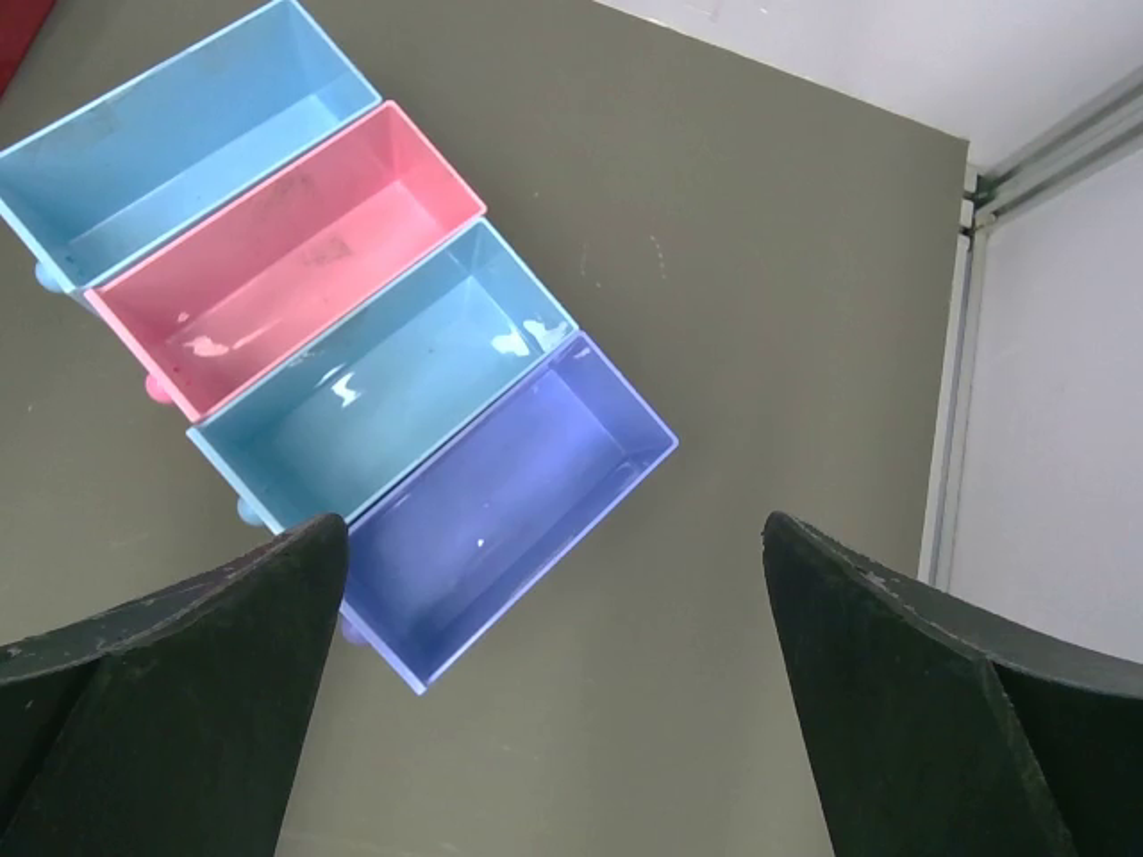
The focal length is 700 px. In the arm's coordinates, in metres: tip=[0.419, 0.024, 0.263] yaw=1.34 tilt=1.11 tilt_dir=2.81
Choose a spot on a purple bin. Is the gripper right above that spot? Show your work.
Purple bin: pixel (490, 513)
Going straight down, the gripper lands at: (469, 568)
Gap right in the image ≈ 0.009 m
Gap up in the image ≈ 0.031 m
Image right, in the arm's axes = (cos(yaw), sin(yaw)) = (cos(1.34), sin(1.34)) = (0.229, 0.973)
Image up, in the arm's axes = (-sin(yaw), cos(yaw)) = (-0.973, 0.229)
Move = gap right × image right + gap up × image up = 0.009 × (0.229, 0.973) + 0.031 × (-0.973, 0.229) = (-0.028, 0.016) m
New position = tip + move = (0.419, 0.024) + (-0.028, 0.016) = (0.391, 0.040) m
Distance to move = √((-0.028)² + 0.016²) = 0.032 m
Lined up (within 0.02 m)? 0.032 ≥ 0.02, so no
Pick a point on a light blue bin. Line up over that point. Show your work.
Light blue bin: pixel (340, 424)
Going straight down, the gripper lands at: (469, 568)
Gap right in the image ≈ -0.073 m
Gap up in the image ≈ 0.076 m
Image right, in the arm's axes = (cos(yaw), sin(yaw)) = (cos(1.34), sin(1.34)) = (0.229, 0.973)
Image up, in the arm's axes = (-sin(yaw), cos(yaw)) = (-0.973, 0.229)
Move = gap right × image right + gap up × image up = -0.073 × (0.229, 0.973) + 0.076 × (-0.973, 0.229) = (-0.091, -0.054) m
New position = tip + move = (0.419, 0.024) + (-0.091, -0.054) = (0.328, -0.030) m
Distance to move = √((-0.091)² + (-0.054)²) = 0.106 m
Lined up before moving (within 0.02 m)? 0.106 ≥ 0.02, so no
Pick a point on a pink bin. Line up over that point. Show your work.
Pink bin: pixel (272, 268)
Going straight down, the gripper lands at: (469, 568)
Gap right in the image ≈ -0.116 m
Gap up in the image ≈ 0.161 m
Image right, in the arm's axes = (cos(yaw), sin(yaw)) = (cos(1.34), sin(1.34)) = (0.229, 0.973)
Image up, in the arm's axes = (-sin(yaw), cos(yaw)) = (-0.973, 0.229)
Move = gap right × image right + gap up × image up = -0.116 × (0.229, 0.973) + 0.161 × (-0.973, 0.229) = (-0.183, -0.076) m
New position = tip + move = (0.419, 0.024) + (-0.183, -0.076) = (0.236, -0.052) m
Distance to move = √((-0.183)² + (-0.076)²) = 0.198 m
Lined up before moving (within 0.02 m)? 0.198 ≥ 0.02, so no
